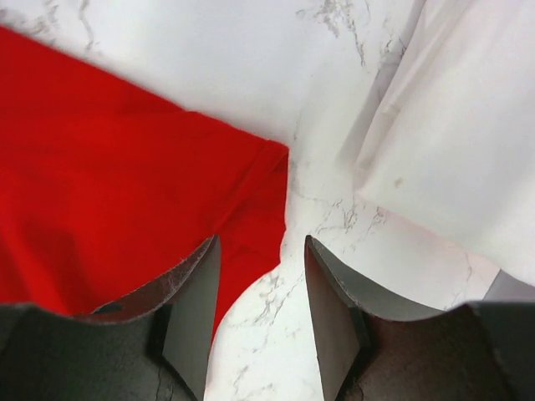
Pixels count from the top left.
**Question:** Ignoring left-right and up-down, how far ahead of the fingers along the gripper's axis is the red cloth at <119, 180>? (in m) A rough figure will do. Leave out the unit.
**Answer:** 0.07

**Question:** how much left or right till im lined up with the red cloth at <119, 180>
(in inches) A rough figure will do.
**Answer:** 4 to the left

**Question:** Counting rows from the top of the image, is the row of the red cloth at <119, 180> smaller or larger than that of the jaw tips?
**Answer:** smaller

